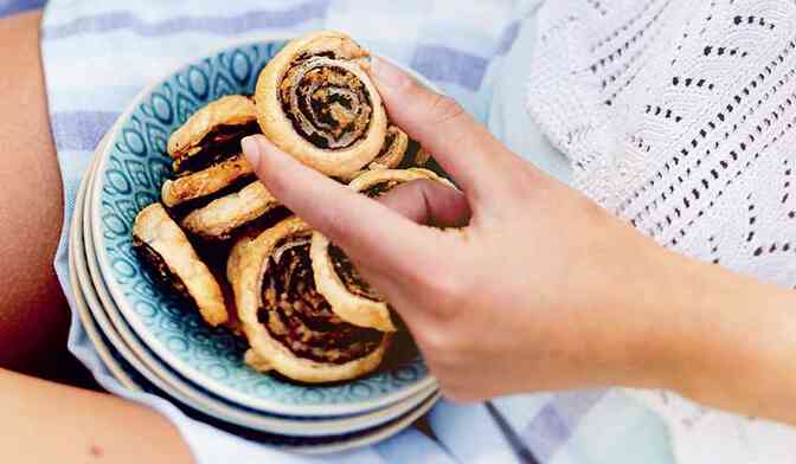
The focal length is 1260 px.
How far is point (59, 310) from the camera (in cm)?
59.0
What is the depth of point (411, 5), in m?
0.655
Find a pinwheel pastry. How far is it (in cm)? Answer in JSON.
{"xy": [295, 311], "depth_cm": 51.9}
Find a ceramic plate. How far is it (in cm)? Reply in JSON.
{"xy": [161, 310], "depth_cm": 51.0}
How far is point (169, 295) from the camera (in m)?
0.529
